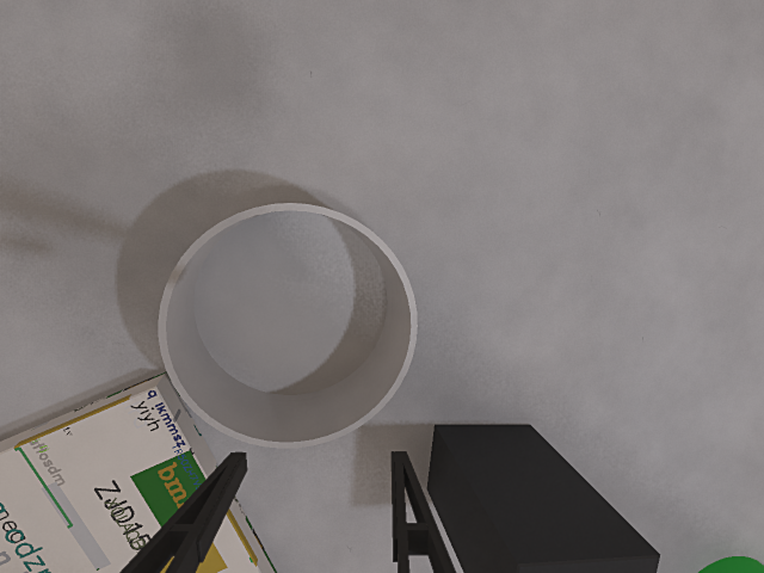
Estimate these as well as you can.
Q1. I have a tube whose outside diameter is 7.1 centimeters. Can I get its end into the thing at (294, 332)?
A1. yes

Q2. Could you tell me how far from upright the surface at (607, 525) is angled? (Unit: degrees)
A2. 0

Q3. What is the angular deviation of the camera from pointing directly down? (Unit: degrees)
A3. 16

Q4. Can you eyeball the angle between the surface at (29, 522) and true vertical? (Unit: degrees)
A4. 90

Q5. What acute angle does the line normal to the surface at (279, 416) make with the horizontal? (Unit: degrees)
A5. 3

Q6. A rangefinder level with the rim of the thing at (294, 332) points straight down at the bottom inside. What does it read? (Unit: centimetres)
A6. 4.8

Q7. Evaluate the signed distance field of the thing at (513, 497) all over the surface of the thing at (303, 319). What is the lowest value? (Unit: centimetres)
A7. 5.6

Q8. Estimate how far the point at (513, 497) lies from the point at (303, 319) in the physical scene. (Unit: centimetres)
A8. 13.8

